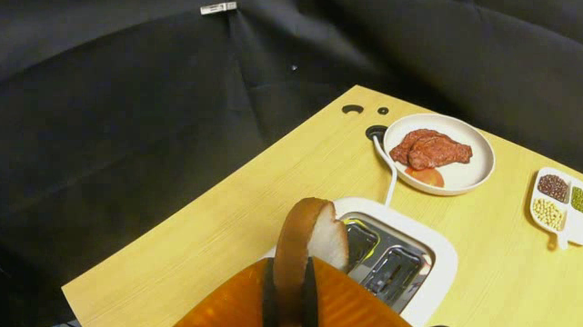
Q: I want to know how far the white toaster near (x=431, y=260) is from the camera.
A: 18.9cm
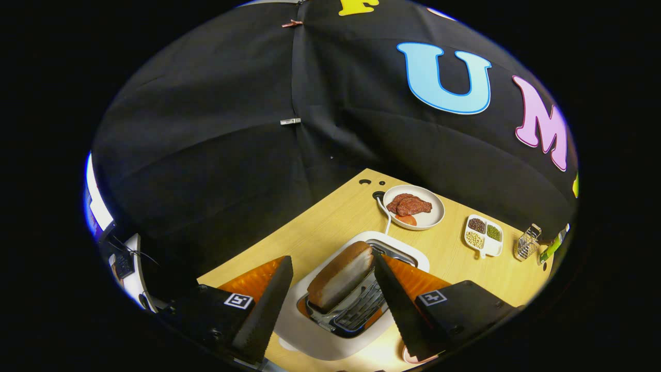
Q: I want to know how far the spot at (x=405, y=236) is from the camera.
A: 42.2cm
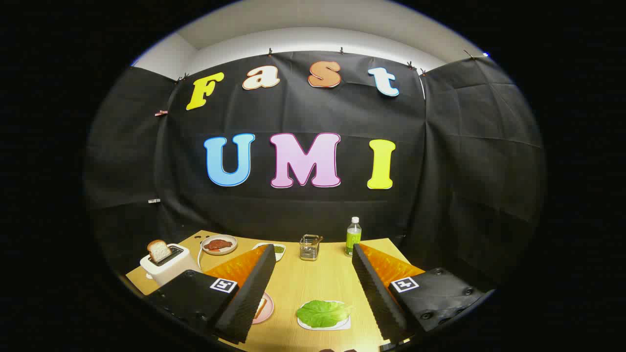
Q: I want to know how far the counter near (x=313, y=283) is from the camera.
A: 47.0cm
